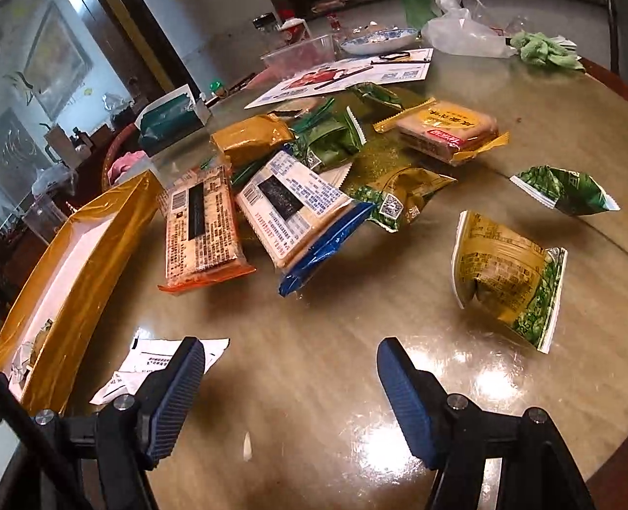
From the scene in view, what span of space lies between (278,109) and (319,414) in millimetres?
351

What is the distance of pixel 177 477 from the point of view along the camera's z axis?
0.136m

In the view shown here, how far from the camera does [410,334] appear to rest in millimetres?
157

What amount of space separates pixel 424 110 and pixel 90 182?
4.728 ft

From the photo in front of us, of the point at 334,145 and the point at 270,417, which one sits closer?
the point at 270,417

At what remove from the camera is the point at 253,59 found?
5.019 feet

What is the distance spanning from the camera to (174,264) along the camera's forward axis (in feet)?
0.617

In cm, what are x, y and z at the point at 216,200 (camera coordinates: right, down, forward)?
(-7.2, -4.1, 21.3)

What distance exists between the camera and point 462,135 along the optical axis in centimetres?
18.6

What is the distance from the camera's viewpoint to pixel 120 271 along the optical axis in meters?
0.256

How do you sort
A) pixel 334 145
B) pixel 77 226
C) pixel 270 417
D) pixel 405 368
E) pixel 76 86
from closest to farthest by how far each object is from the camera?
pixel 405 368 < pixel 270 417 < pixel 334 145 < pixel 77 226 < pixel 76 86

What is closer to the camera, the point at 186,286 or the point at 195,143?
the point at 186,286

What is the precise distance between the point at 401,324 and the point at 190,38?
6.936 ft

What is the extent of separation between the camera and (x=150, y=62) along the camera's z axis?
1303 millimetres

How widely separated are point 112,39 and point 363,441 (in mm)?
1991

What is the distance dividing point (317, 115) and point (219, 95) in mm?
514

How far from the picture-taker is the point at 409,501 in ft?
0.321

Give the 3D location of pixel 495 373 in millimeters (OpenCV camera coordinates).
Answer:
(93, 58, 124)

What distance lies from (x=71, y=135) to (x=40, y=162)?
0.211m

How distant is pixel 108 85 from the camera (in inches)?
48.09

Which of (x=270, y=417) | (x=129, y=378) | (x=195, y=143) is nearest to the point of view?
(x=129, y=378)

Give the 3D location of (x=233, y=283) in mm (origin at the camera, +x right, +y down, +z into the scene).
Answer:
(-65, 23, 237)
